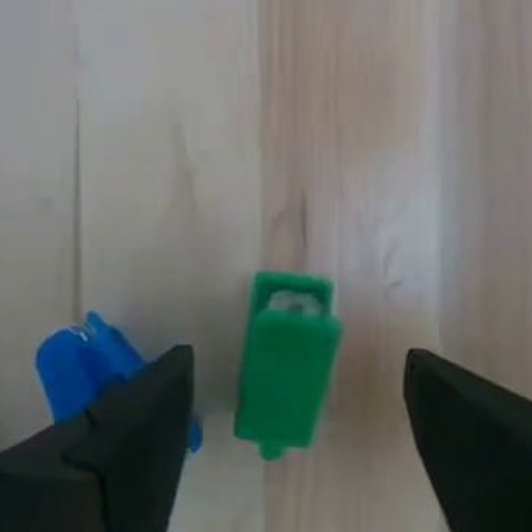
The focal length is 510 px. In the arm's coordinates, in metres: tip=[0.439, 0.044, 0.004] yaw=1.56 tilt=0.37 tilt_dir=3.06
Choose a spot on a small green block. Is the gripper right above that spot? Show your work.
Small green block: at (292, 326)
Going straight down, the gripper lands at: (303, 368)
Error right in the picture ~ -0.004 m
Error up in the picture ~ 0.010 m
Picture right, in the arm's axes = (cos(yaw), sin(yaw)) = (cos(1.56), sin(1.56)) = (0.011, 1.000)
Picture up, in the arm's axes = (-sin(yaw), cos(yaw)) = (-1.000, 0.011)
Move = error right * picture right + error up * picture up = -0.004 * (0.011, 1.000) + 0.010 * (-1.000, 0.011) = (-0.010, -0.004) m
New position = tip + move = (0.439, 0.044) + (-0.010, -0.004) = (0.429, 0.040) m
Length of the move = sqrt((-0.010)**2 + (-0.004)**2) = 0.011 m
Lined up (within 0.02 m)? 0.011 < 0.02, so yes
